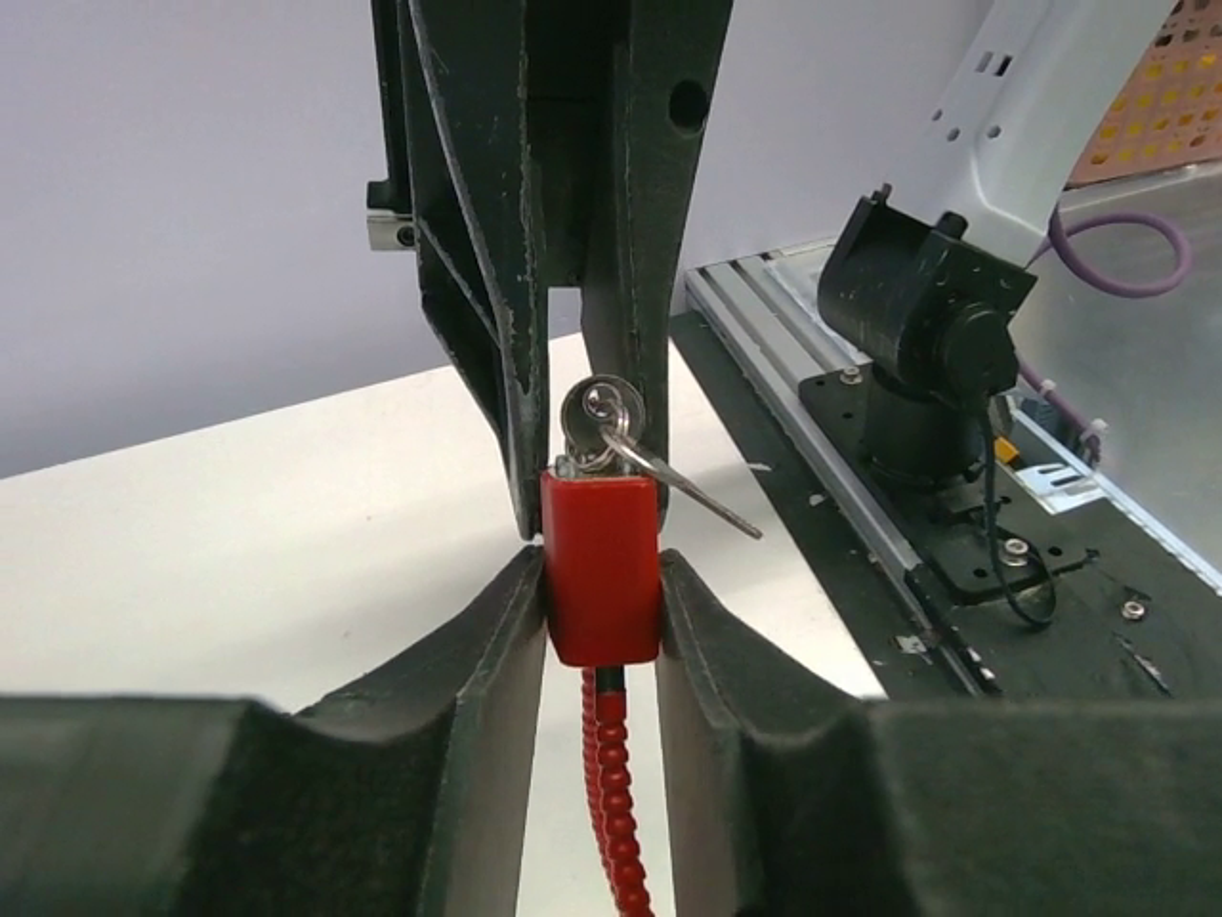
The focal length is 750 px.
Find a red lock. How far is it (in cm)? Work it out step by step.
Location: (600, 520)
Edges: (598, 477), (607, 664)
Apparent size = √((607 − 598)² + (664 − 477)²) = 187 px
True size ≈ 3.0 cm
Distance = focal length × true size ÷ apparent size = 750 × 3.0 ÷ 187 = 12.0 cm
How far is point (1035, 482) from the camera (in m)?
0.41
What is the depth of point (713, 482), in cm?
45.4
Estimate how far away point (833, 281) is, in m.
0.38
